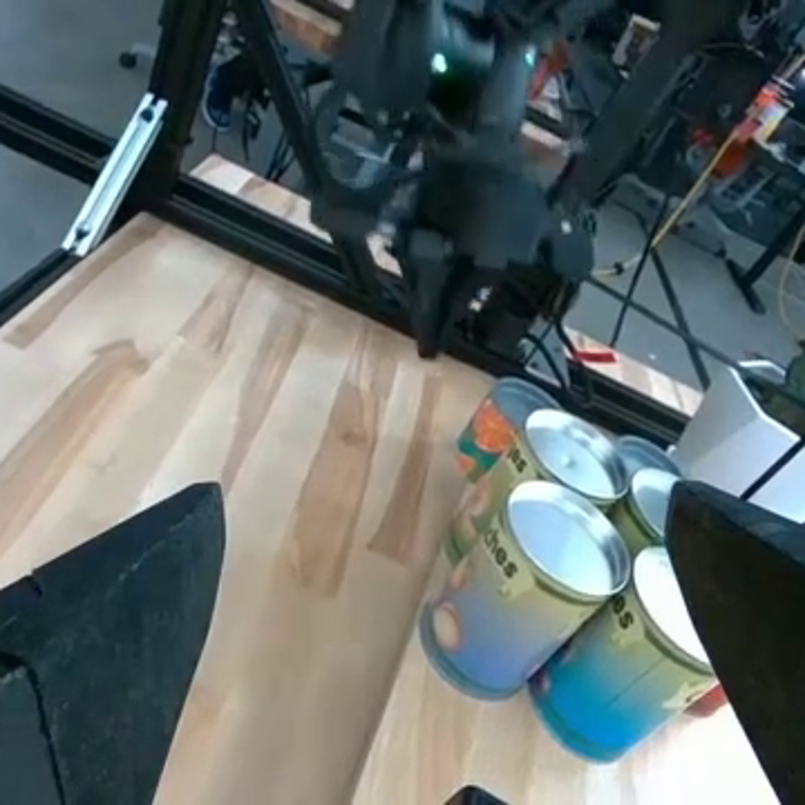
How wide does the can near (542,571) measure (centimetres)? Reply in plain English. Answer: It's about 6.0cm across.
